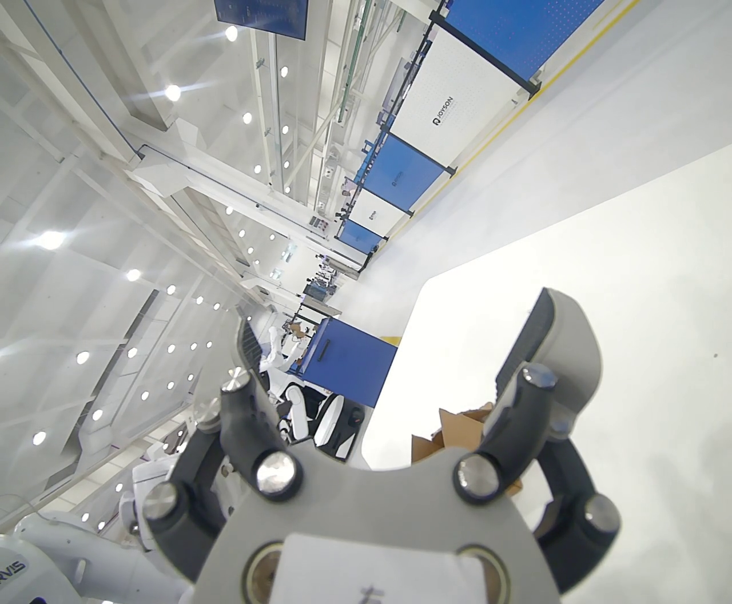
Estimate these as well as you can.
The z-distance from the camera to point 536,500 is 0.307 meters.
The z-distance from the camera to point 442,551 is 0.046 meters.
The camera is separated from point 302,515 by 0.050 meters.
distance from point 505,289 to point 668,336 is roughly 0.301 meters
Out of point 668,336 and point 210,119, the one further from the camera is point 210,119.
